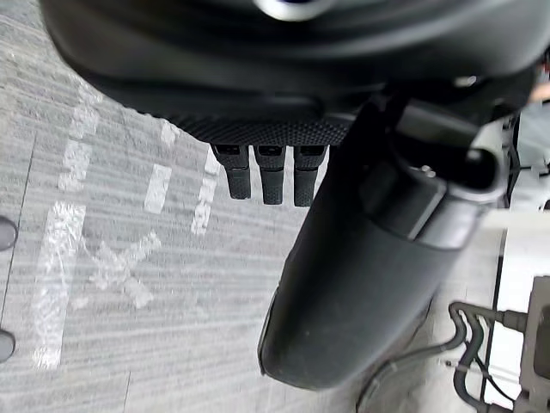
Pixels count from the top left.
(1) depth check: the spot at (369, 179) vs the drain pipes at (470, 354), which is farther
Solution: From the camera's viewpoint, the farther of the spot at (369, 179) and the drain pipes at (470, 354) is the drain pipes at (470, 354).
(2) What depth would a depth sensor at the camera report for the spot at (455, 254)?
Solution: The camera sees the spot at (455, 254) at a depth of 1.8 inches.
(3) Which one is more in the foreground, the spot at (220, 181) or the spot at (76, 197)?
Solution: The nearer to the camera, of the spot at (220, 181) and the spot at (76, 197), is the spot at (76, 197).
(4) does the camera sit more than 60 inches from the spot at (264, 239)
(Y/N)
Solution: N
(5) Could you estimate how far the spot at (138, 304) is from the camera?
Solution: From where the picture was taken, the spot at (138, 304) is about 23.0 inches away.
(6) how far apart the spot at (369, 179) and the spot at (138, 304)
Solution: The 3D distance between the spot at (369, 179) and the spot at (138, 304) comes to 26.7 inches.
(7) Checking: how far is the spot at (271, 381) from my camera right now?
Solution: Looking through the camera, the spot at (271, 381) is about 33.5 inches away.
(8) What is the true 3D distance from the drain pipes at (470, 354) to the spot at (264, 239)?
Solution: As the crow flies, the drain pipes at (470, 354) to the spot at (264, 239) is 36.3 inches.
